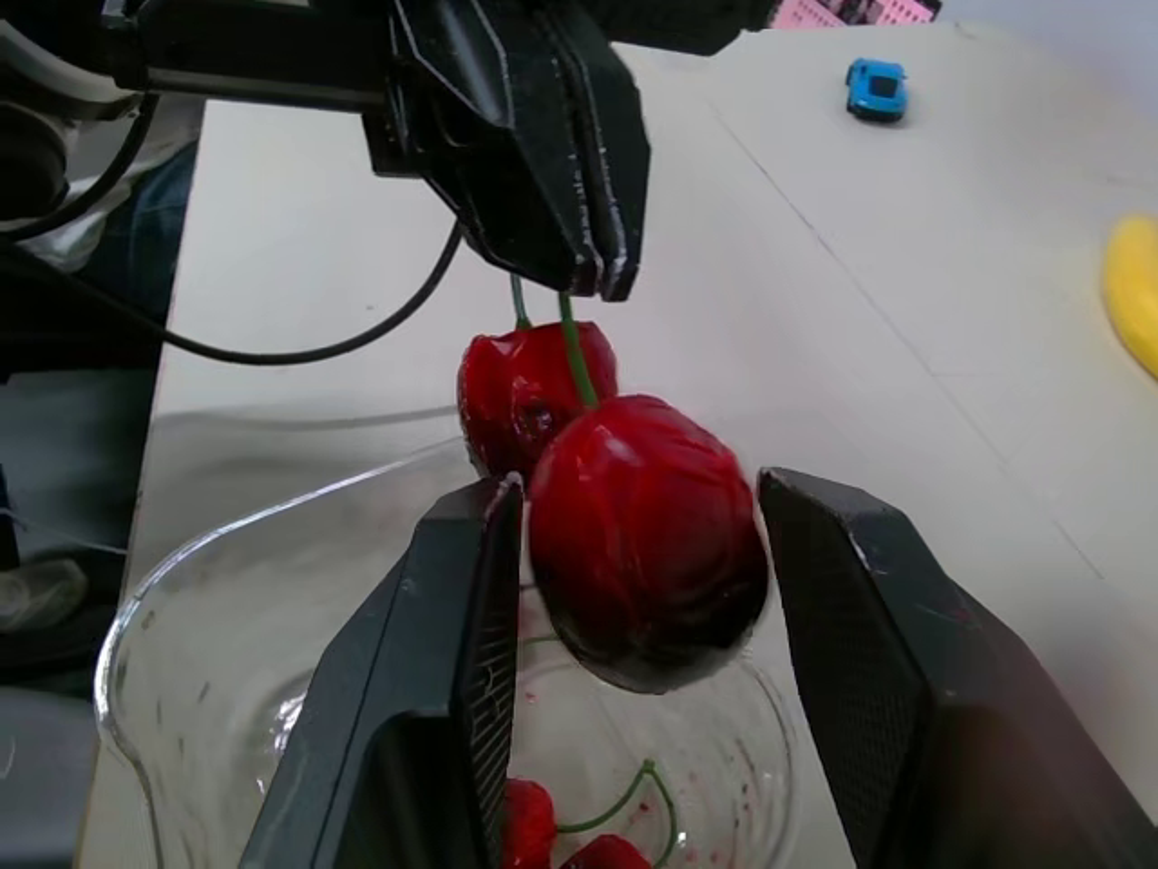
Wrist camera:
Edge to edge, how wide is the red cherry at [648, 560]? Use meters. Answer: My estimate is 0.027 meters.
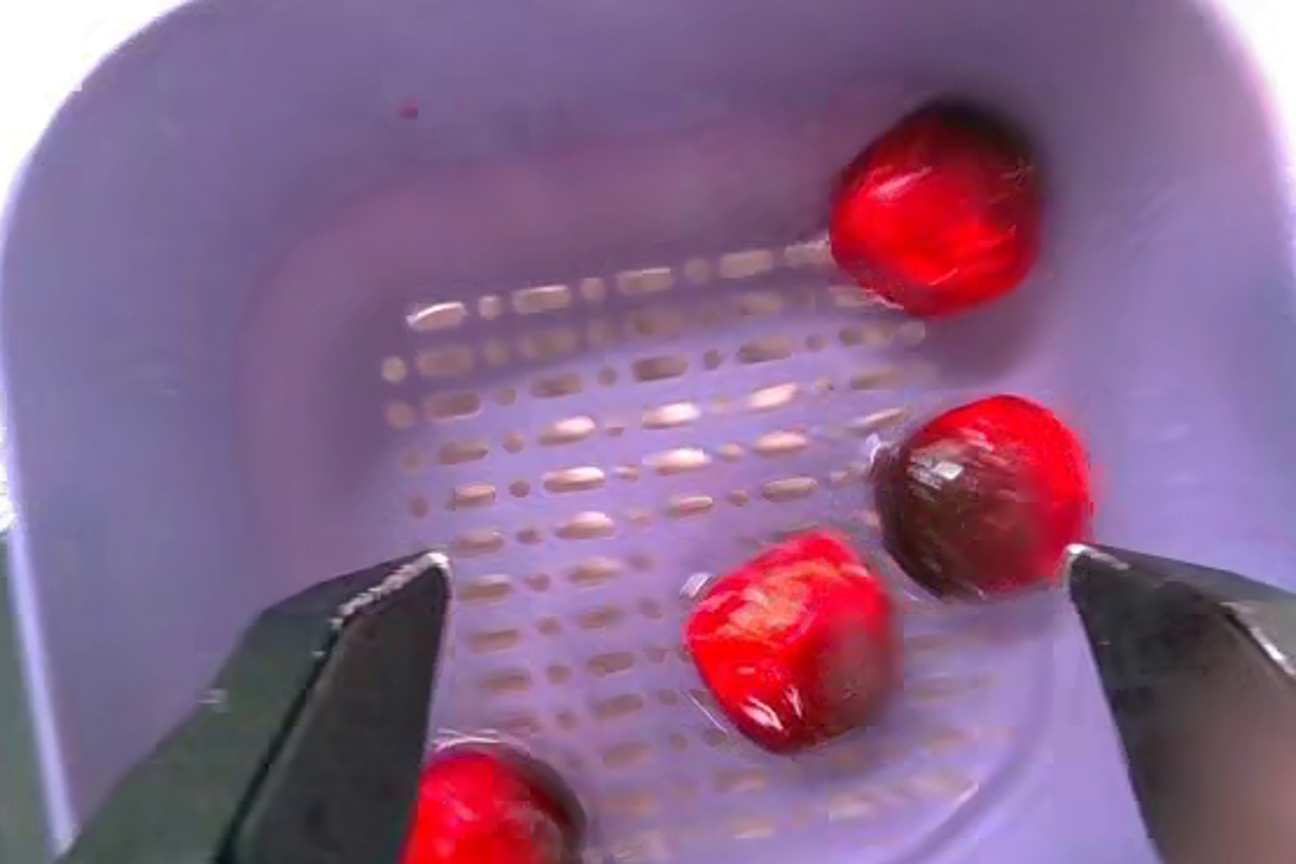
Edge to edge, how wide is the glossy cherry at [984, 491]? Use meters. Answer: My estimate is 0.032 meters.
